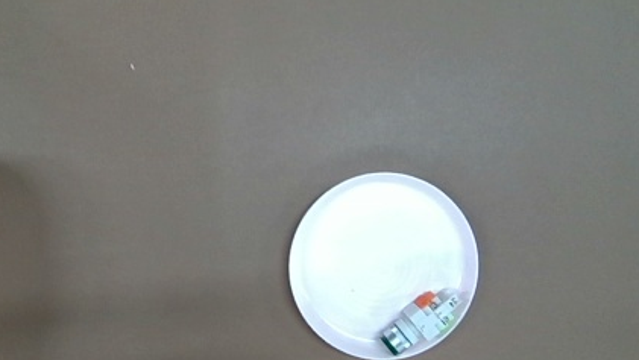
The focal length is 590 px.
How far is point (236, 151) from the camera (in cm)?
59.6
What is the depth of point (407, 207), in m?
0.592
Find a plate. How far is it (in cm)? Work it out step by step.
Location: (384, 239)
Edge pixels: (289, 266), (477, 266)
Span in the image = 477 - 289 = 188 px
Real span ≈ 18.9 cm
Depth = focal length * real span / span in the image = 590 * 18.9 / 188 = 59.3 cm
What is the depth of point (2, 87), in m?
0.598
